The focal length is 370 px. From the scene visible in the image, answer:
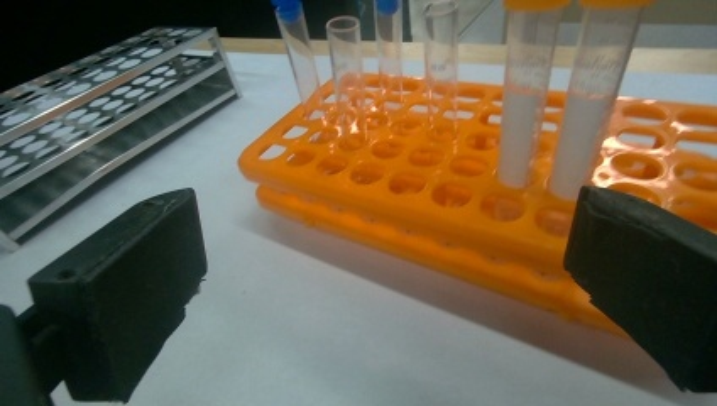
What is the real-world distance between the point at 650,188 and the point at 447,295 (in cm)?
9.8

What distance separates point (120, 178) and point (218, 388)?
0.23 metres

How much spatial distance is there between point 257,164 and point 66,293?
16.6 centimetres

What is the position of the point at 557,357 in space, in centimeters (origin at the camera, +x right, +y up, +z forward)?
(8.4, -6.5, 15.3)

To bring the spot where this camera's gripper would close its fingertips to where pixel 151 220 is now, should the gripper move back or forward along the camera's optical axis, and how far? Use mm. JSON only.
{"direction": "back", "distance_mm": 41}

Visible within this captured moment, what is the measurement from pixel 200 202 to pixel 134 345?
0.23 meters

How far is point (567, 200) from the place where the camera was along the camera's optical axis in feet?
0.51

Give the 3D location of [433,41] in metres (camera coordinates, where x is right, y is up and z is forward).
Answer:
(0.033, 0.070, 0.160)

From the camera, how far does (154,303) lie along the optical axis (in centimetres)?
7.0

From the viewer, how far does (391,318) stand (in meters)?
0.18

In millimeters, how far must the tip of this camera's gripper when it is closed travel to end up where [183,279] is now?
58

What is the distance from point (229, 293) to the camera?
0.688 ft

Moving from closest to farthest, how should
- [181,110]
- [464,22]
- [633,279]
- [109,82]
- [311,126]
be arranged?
[633,279] < [311,126] < [109,82] < [181,110] < [464,22]

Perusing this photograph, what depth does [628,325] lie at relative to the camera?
0.238 ft

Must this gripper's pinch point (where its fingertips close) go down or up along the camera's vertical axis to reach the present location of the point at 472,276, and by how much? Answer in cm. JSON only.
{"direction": "down", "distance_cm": 2.8}

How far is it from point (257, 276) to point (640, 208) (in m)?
0.19

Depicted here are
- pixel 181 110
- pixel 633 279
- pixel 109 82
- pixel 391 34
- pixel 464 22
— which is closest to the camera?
pixel 633 279

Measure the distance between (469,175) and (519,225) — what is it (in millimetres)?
41

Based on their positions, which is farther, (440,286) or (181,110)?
(181,110)

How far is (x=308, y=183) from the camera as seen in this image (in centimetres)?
19.6

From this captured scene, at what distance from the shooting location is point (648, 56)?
1.188ft

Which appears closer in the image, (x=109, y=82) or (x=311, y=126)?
(x=311, y=126)

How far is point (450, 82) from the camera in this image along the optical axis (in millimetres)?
177

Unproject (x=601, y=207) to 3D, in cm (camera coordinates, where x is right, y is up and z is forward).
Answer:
(4.9, -0.1, 7.3)

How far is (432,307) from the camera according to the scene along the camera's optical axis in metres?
0.18

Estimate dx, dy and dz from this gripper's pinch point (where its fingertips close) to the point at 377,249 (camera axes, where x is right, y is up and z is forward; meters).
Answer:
(0.002, -0.019, 0.092)
